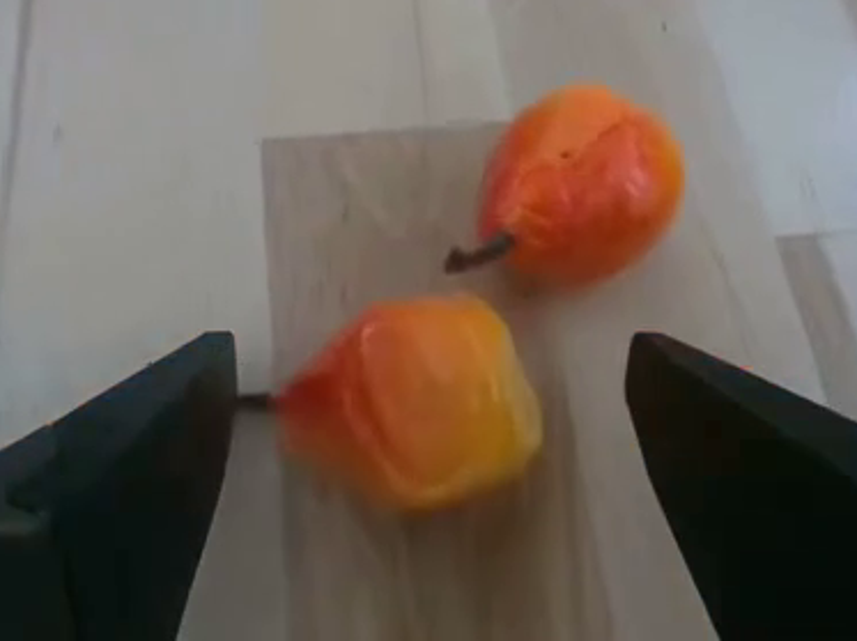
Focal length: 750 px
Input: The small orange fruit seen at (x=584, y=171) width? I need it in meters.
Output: Maybe 0.028 m.
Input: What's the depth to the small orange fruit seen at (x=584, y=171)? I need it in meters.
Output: It's 0.106 m away.
